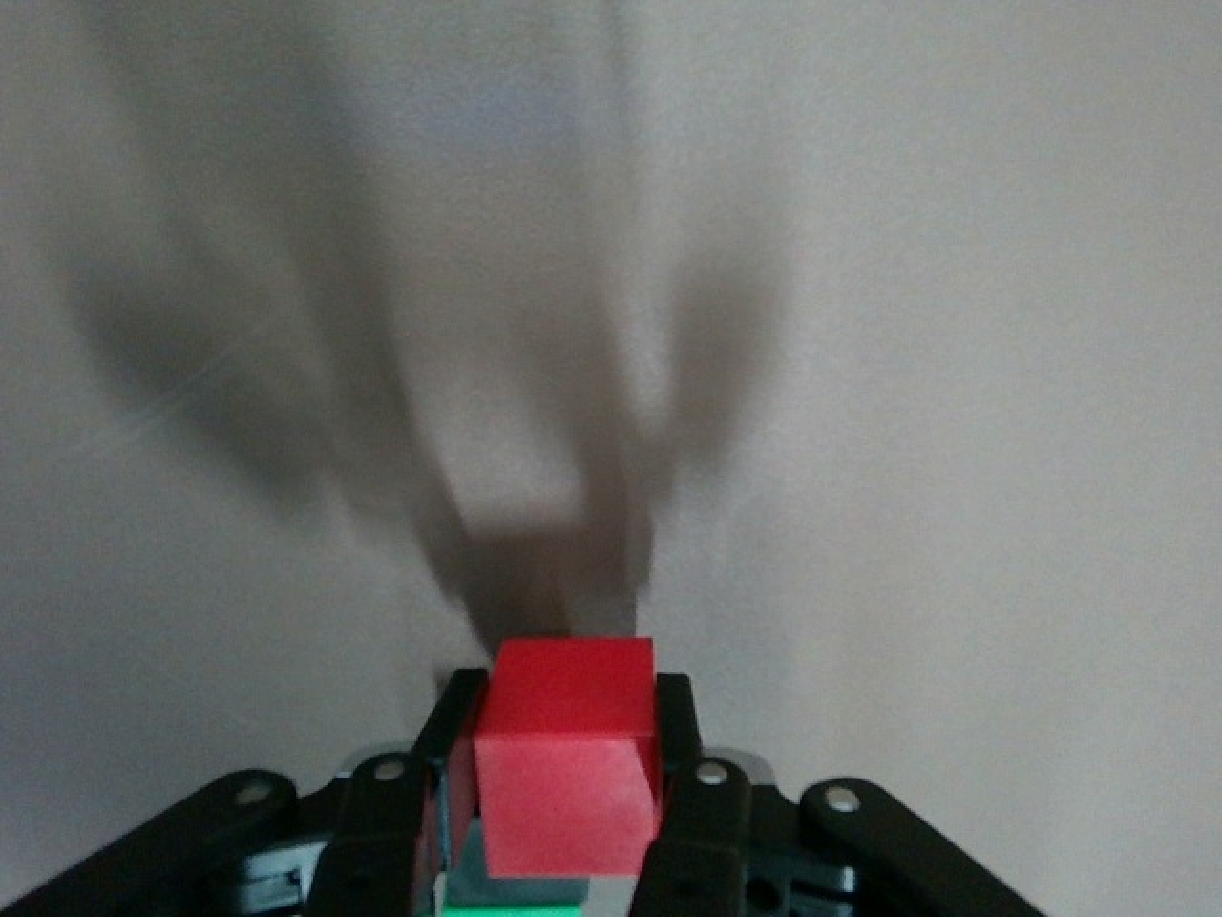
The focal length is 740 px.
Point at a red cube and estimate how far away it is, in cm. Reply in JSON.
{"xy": [566, 730], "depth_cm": 13.6}
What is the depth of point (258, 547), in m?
0.169
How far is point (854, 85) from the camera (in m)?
0.134
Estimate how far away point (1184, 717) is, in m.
0.208
